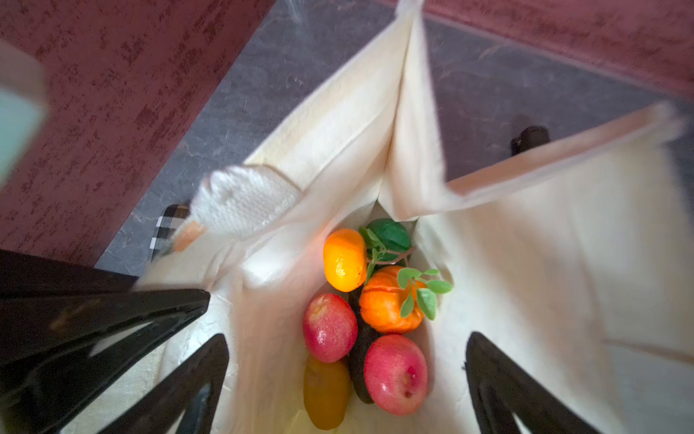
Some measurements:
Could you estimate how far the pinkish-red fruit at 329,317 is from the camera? Depth: 25.0 cm.
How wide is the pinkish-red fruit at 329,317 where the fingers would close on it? Maybe 5.6 cm.
